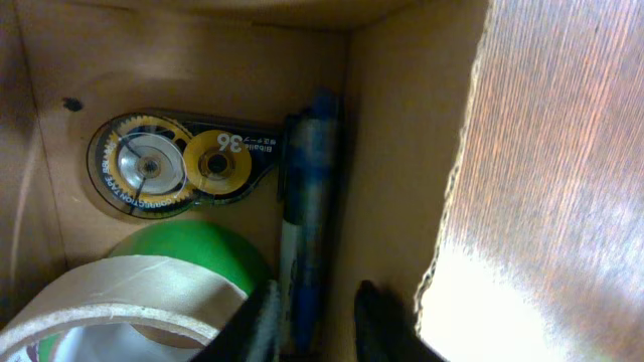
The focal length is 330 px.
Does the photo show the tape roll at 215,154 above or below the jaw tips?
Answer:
above
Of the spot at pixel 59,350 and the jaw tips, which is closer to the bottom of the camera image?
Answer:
the spot at pixel 59,350
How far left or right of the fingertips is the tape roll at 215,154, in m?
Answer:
left 0.046m
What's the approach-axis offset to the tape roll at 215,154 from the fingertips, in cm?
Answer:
6.4cm
